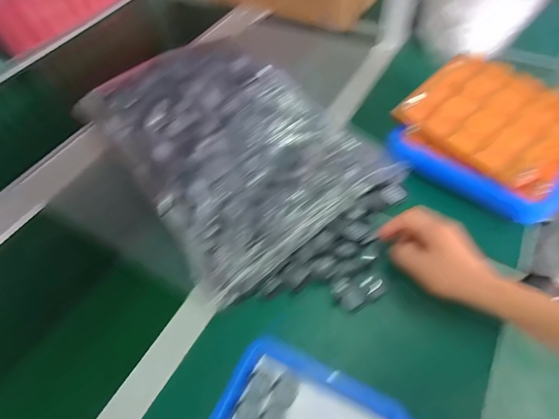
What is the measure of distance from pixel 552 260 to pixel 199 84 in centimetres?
105.1

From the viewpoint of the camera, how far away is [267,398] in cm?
34.7

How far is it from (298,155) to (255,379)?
0.29 meters

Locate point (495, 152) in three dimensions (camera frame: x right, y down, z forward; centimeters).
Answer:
(26.9, -7.0, 42.9)

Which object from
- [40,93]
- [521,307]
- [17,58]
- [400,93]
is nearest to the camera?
[521,307]

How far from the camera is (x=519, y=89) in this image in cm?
45.4

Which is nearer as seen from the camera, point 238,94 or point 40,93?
point 238,94

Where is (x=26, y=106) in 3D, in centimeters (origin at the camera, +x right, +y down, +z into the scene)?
(-65.1, -26.4, 85.7)

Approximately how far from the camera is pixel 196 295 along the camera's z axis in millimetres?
409

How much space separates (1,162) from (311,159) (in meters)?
0.82

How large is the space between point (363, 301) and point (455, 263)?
10.5 centimetres

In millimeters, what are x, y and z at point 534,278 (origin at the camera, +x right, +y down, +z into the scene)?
(790, 215, 1072)

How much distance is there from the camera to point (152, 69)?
52.7cm

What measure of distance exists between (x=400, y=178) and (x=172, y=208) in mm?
317

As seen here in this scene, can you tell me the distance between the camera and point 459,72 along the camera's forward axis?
48.6 cm

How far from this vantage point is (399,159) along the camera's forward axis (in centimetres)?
48.6

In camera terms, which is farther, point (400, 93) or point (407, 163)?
point (400, 93)

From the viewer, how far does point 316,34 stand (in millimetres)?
737

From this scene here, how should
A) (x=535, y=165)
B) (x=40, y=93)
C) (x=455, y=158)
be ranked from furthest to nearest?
(x=40, y=93) → (x=455, y=158) → (x=535, y=165)

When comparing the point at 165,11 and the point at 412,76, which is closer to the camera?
the point at 412,76

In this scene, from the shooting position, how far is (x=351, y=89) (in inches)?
29.34

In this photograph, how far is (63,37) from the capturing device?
2.705 feet

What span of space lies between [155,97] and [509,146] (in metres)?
0.48
